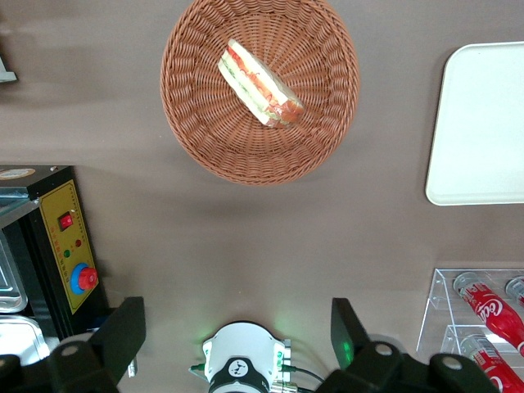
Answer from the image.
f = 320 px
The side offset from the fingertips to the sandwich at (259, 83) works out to 7 millimetres to the right.
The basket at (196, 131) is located 406 millimetres from the end effector's fingertips.
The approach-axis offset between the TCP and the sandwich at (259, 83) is 286 millimetres.
